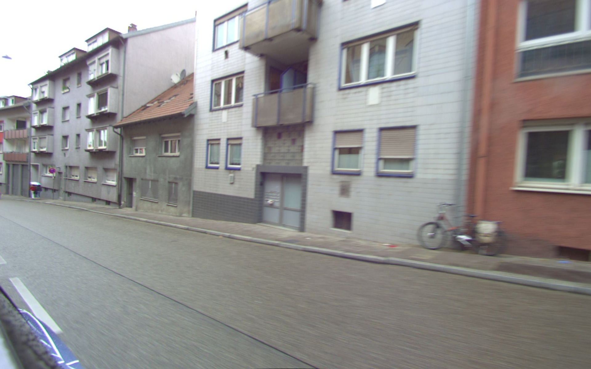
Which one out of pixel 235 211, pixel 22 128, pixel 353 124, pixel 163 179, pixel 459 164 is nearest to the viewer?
pixel 459 164

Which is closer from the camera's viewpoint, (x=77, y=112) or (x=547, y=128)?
(x=547, y=128)

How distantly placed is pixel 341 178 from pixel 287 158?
254cm

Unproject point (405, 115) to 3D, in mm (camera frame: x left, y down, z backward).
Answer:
(-3100, -1778, -8281)

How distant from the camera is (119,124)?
69.2 feet

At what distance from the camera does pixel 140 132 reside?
769 inches

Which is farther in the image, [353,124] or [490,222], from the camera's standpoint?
[353,124]

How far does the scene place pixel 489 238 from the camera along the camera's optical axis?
21.7 ft

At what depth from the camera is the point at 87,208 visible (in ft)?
75.5

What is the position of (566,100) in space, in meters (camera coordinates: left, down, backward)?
(-5.52, -1.62, -6.16)

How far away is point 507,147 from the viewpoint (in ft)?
22.2

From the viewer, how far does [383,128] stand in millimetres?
8864

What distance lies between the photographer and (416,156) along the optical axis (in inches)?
319

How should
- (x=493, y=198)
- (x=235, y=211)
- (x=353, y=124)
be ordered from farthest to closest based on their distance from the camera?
(x=235, y=211), (x=353, y=124), (x=493, y=198)

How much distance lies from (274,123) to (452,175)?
627 centimetres

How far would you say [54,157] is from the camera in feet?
104

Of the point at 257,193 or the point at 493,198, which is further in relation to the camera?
the point at 257,193

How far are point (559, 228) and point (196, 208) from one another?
1344cm

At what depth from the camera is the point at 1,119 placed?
136ft

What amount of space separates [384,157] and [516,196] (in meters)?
3.19

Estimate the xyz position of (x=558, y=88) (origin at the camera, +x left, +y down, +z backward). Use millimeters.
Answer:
(-5463, -1887, -6267)

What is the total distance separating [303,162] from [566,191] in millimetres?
6944

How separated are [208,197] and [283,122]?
5764mm
